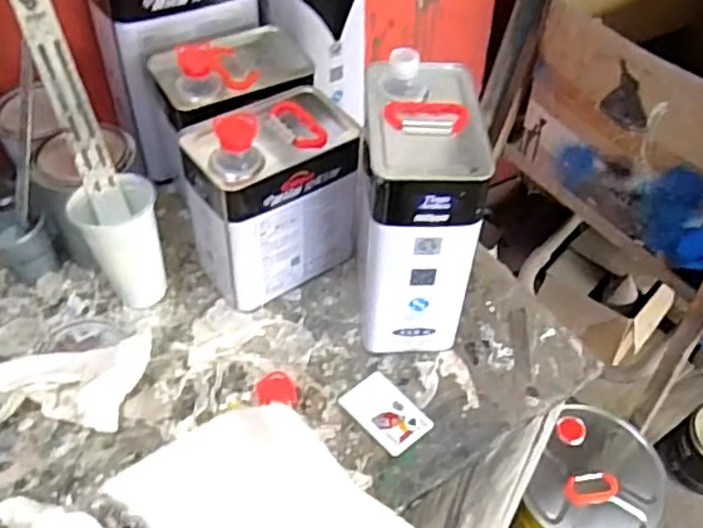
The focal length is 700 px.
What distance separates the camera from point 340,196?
77.5cm

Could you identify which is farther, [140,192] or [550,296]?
[550,296]

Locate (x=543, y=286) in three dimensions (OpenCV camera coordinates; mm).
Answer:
(393, 46, 1404)

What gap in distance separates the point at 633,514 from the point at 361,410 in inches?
26.60

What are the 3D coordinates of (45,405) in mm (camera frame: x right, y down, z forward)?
(-293, 136, 701)

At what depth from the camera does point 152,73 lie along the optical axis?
2.548 feet

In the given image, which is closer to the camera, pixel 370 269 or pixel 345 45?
pixel 370 269

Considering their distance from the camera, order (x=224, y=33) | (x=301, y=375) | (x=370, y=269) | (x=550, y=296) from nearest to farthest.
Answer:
1. (x=370, y=269)
2. (x=301, y=375)
3. (x=224, y=33)
4. (x=550, y=296)

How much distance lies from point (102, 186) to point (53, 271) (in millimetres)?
153

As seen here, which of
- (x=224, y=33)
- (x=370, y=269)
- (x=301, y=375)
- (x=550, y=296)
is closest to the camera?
(x=370, y=269)

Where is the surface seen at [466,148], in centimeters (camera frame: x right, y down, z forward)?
(10.0, -10.0, 59.7)

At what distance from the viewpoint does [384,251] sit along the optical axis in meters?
0.64

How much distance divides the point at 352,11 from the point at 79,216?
396mm

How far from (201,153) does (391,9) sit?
1.315 feet

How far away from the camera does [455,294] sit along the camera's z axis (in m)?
0.70

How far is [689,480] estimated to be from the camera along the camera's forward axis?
146.7 cm

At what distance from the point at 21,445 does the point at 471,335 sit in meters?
0.46

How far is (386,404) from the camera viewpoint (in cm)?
72.2

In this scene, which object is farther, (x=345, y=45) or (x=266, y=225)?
(x=345, y=45)

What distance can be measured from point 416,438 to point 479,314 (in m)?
0.17

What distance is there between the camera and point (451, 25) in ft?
3.34

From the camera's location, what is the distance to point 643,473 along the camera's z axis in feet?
3.95

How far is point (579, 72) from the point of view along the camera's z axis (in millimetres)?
951
